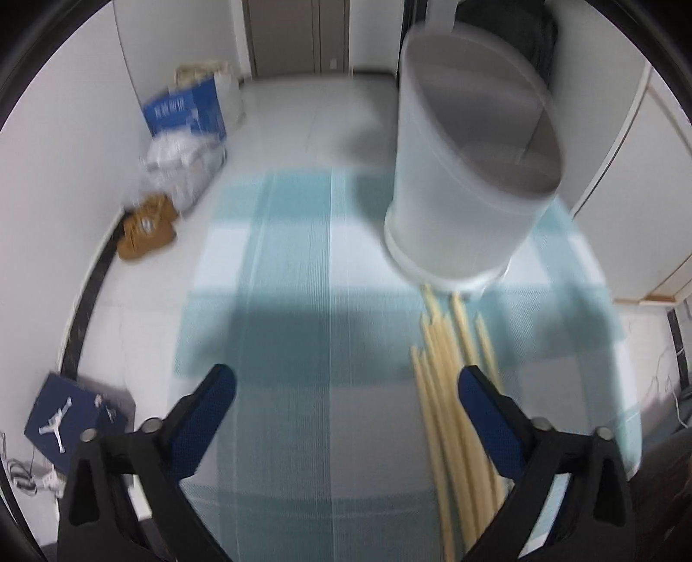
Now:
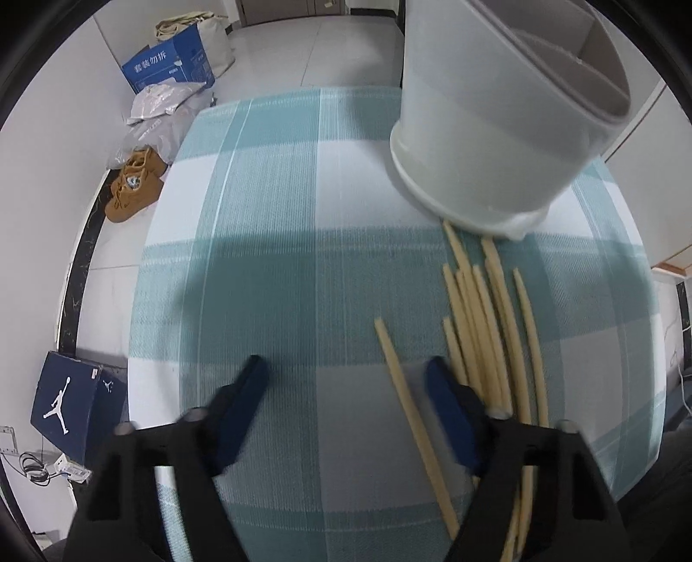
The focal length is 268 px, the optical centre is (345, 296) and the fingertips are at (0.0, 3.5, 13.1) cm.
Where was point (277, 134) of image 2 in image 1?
[298, 209]
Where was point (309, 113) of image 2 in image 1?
[323, 192]
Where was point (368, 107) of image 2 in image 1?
[369, 189]
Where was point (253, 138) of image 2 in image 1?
[278, 211]
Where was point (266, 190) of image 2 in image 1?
[291, 255]
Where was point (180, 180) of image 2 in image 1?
[218, 241]
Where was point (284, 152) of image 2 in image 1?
[304, 225]
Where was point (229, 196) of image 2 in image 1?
[262, 258]
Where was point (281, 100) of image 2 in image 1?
[300, 179]
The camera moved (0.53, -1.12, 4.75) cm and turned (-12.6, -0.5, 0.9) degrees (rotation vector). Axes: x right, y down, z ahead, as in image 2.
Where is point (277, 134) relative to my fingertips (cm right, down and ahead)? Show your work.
Same point in image 1: (298, 209)
Lens distortion: too large to triangulate
Estimated depth ≈ 15.1 cm
Right of the camera ≈ -4.5 cm
Down from the camera ≈ -10.8 cm
Offset = (right, down, depth) − fingertips = (-4.5, -10.8, 15.1) − (0.0, 3.5, 13.1) = (-4.5, -14.3, 2.0) cm
If I closed now, would that point be between the fingertips? no
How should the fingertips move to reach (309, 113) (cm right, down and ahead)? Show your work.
Same point in image 1: (323, 192)
Lens distortion: too large to triangulate
Estimated depth ≈ 15.7 cm
Right of the camera ≈ -2.6 cm
Down from the camera ≈ -13.0 cm
Offset = (right, down, depth) − fingertips = (-2.6, -13.0, 15.7) − (0.0, 3.5, 13.1) = (-2.6, -16.5, 2.6) cm
If I closed now, would that point be between the fingertips? no
